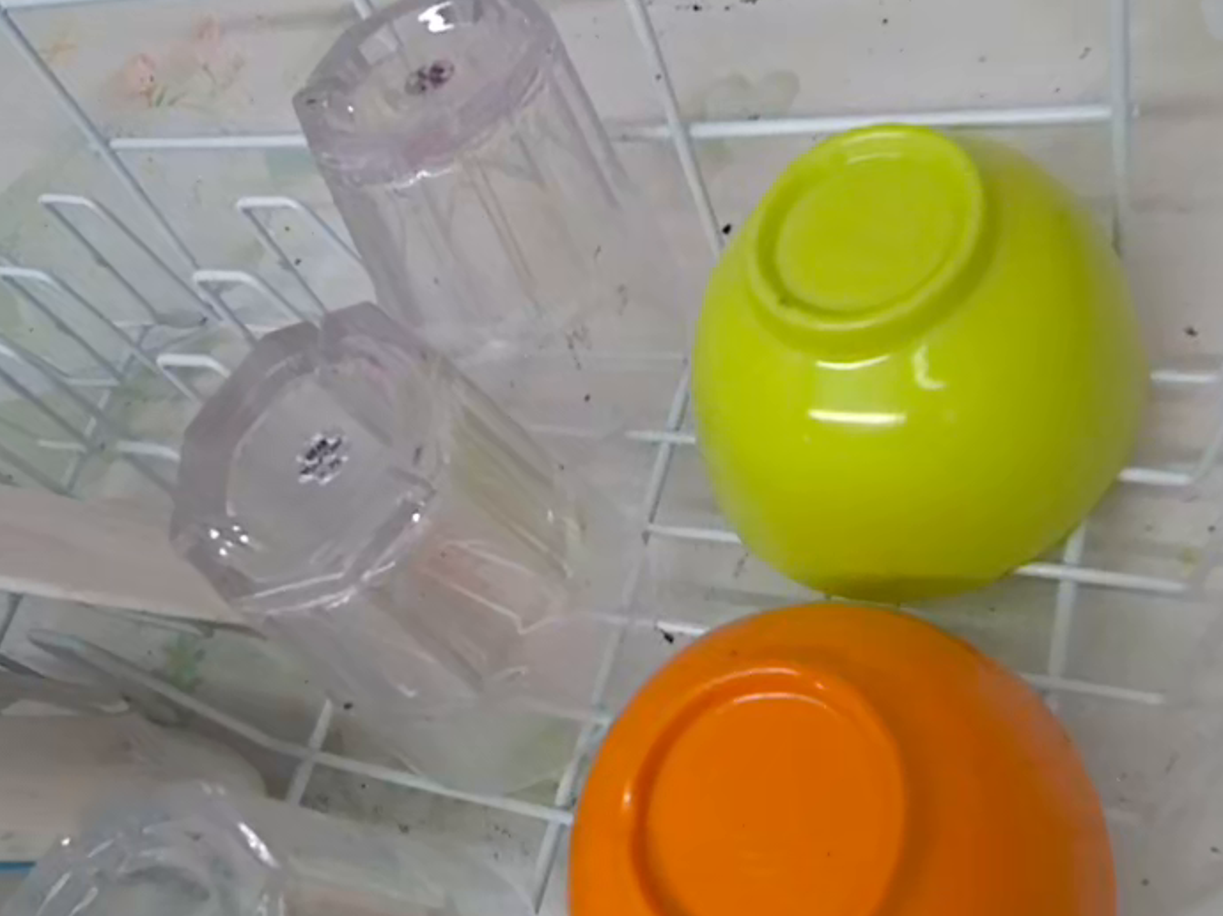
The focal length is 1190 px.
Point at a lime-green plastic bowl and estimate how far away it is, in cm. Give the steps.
Location: (906, 357)
Edge pixels: (695, 409), (1133, 311)
Apparent span = √((1133 - 695)² + (409 - 311)²) = 449 px
True span ≈ 9.9 cm
Distance = focal length · true span / apparent span = 1190 · 9.9 / 449 = 26.2 cm
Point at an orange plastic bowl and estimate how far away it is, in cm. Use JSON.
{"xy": [844, 902], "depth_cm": 20.6}
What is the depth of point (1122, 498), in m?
0.298
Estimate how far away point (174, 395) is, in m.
0.447
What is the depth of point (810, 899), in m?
0.208
